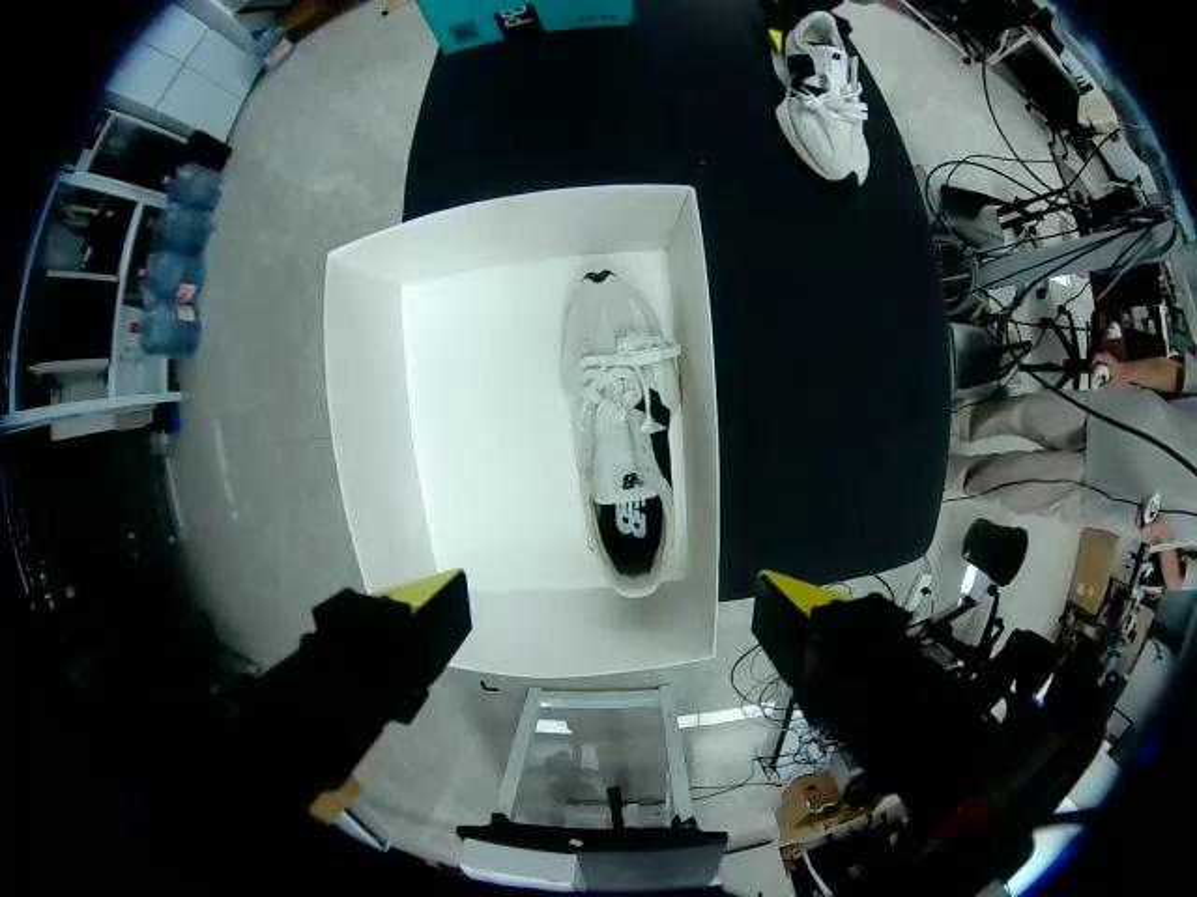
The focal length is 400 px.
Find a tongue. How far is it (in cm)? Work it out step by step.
Position in the image: (618, 475)
Edge pixels: (611, 410), (625, 500)
Size in the image = √((625 − 611)² + (500 − 410)²) = 91 px
Physical size ≈ 7.4 cm
Distance from the camera = focal length × physical size / size in the image = 400 × 7.4 / 91 = 32.5 cm
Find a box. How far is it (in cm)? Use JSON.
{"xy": [442, 303], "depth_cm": 38.6}
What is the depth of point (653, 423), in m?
0.339
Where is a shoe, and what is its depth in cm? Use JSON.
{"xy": [621, 387], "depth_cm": 32.3}
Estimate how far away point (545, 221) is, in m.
0.287
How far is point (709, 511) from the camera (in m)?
0.293
